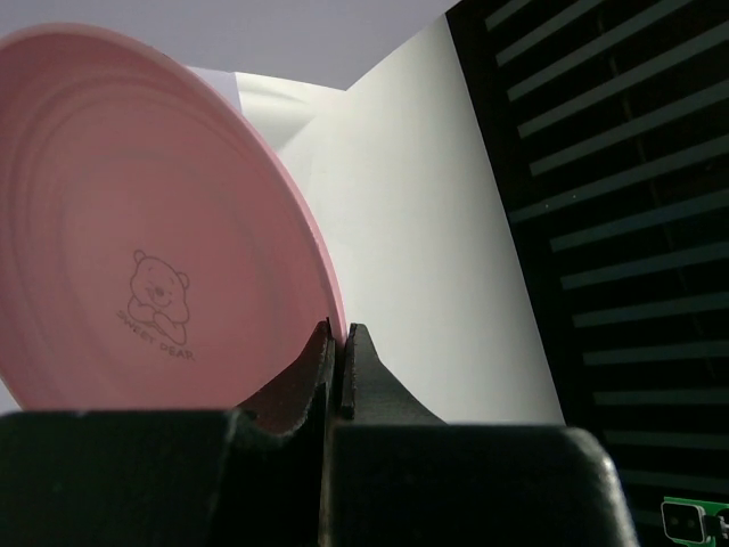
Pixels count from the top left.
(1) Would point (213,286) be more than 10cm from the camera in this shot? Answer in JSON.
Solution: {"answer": true}
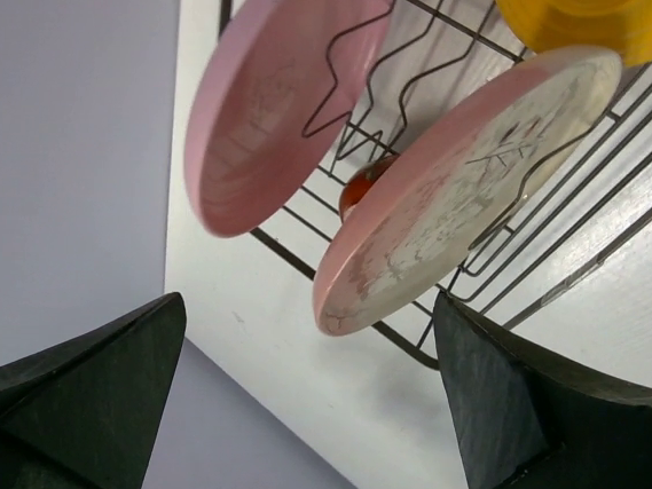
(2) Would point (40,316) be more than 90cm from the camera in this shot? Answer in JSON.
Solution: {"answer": false}
